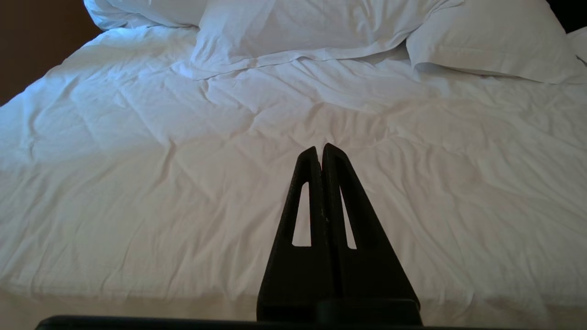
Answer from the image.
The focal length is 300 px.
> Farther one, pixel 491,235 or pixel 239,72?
Pixel 239,72.
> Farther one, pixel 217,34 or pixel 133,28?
Pixel 133,28.
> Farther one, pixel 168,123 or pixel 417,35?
Pixel 417,35.
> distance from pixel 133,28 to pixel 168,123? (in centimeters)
69 centimetres.
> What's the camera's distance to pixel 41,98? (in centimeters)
75 centimetres.
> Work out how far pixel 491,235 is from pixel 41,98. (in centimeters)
104 centimetres.
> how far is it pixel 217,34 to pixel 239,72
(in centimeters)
13 centimetres.
